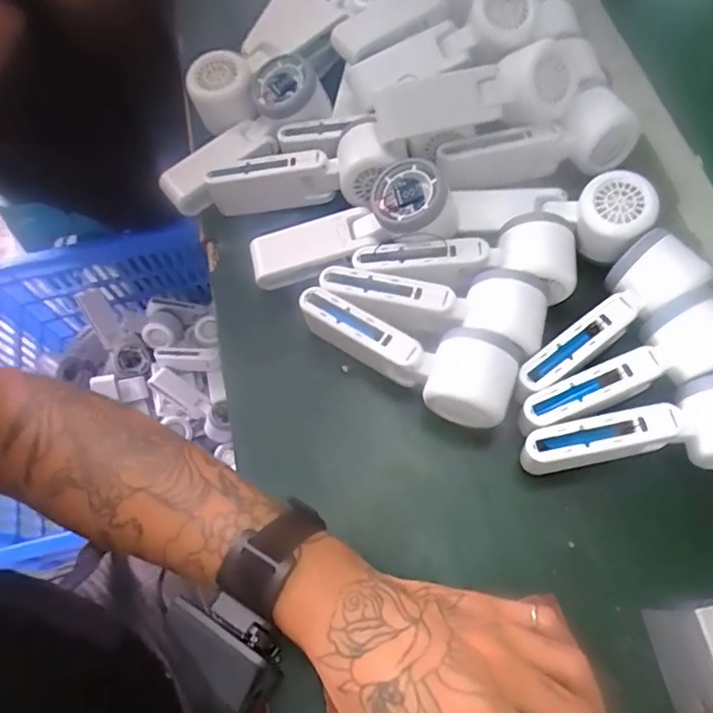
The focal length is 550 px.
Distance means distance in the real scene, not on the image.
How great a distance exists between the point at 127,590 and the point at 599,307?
46.2 centimetres

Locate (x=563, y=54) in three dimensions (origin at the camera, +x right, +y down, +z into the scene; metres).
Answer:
(0.159, -0.231, 0.423)

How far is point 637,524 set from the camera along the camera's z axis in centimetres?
35.4

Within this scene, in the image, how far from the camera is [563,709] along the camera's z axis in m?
0.249

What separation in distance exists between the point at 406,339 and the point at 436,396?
0.044 metres

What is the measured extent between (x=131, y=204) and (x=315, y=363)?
509mm

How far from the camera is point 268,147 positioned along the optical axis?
0.471m

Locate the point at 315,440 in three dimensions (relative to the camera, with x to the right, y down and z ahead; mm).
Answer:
(-32, 67, 439)

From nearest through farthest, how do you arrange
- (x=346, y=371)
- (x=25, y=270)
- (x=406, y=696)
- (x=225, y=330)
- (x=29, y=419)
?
(x=406, y=696)
(x=29, y=419)
(x=346, y=371)
(x=225, y=330)
(x=25, y=270)

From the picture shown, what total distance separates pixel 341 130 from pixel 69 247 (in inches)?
23.17

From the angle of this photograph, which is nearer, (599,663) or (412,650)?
(412,650)

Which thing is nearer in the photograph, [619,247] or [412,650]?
[412,650]

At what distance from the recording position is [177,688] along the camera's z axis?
450 millimetres

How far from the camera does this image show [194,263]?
917 mm

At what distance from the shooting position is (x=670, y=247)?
0.383 metres

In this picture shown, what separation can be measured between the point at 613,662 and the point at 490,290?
0.256 metres

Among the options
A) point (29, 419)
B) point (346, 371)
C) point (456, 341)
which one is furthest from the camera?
point (346, 371)

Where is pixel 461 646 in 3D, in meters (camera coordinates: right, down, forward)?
(0.051, 0.140, 0.259)

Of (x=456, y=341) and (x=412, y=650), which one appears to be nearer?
(x=412, y=650)

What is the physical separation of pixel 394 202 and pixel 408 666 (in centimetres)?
30.9

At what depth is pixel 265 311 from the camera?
45.6 cm

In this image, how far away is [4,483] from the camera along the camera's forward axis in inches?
12.84

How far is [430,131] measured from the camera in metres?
0.441
